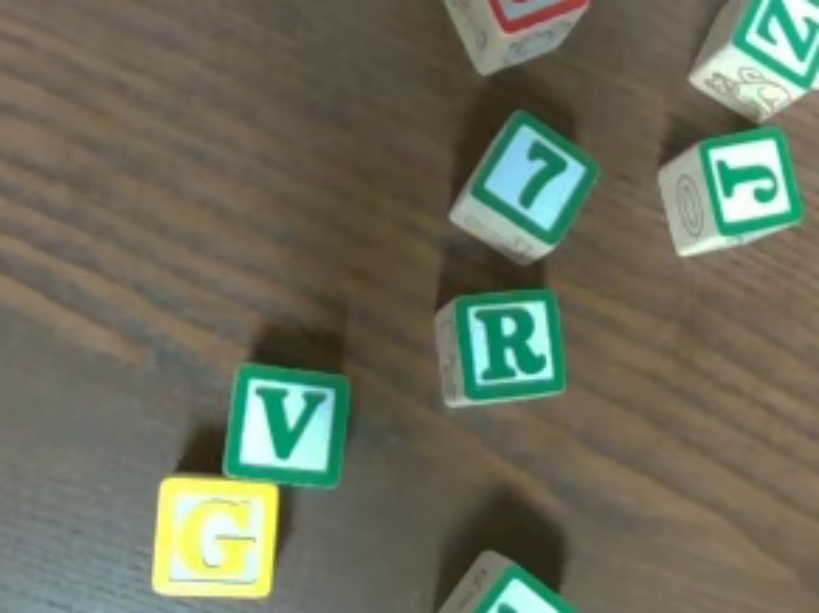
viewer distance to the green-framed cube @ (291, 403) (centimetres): 24
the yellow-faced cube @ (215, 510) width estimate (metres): 0.03
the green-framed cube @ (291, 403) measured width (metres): 0.03
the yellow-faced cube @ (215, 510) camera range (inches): 9
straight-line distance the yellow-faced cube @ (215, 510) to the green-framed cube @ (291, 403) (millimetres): 34
